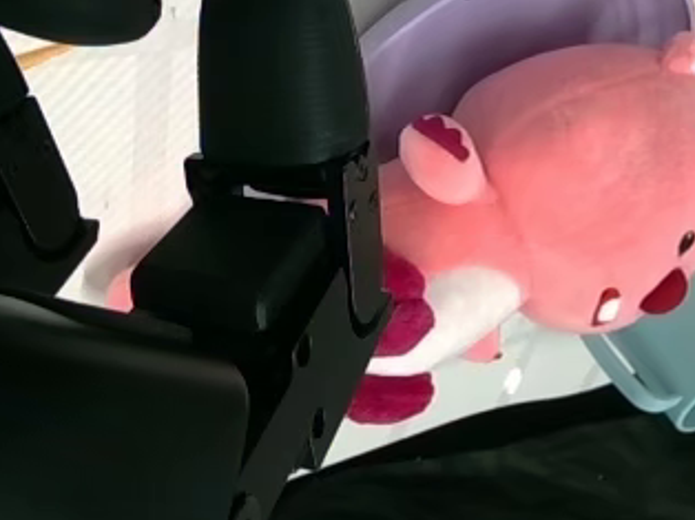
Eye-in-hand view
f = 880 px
- What's the spatial distance between point <503, 399> and point <611, 399> (m)? Return JSON.
- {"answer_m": 0.543}
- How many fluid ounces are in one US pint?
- 16 fluid ounces
- How far is the doll at <598, 175> away from the point at <510, 23> (m)? Return JSON.
- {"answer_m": 0.081}
- Give the depth of point <501, 80> relative to the camera. Use m. Return JSON.
- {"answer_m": 0.329}
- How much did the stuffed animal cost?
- The photo doesn't show what it cost, so I can't tell.
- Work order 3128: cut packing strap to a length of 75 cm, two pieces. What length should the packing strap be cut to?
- 75 cm
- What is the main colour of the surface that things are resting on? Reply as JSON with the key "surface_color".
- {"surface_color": "white"}
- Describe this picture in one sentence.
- A black robotic gripper is in front of a pink plush toy lying on a white surface, with a purple container and a blue-green one nearby.
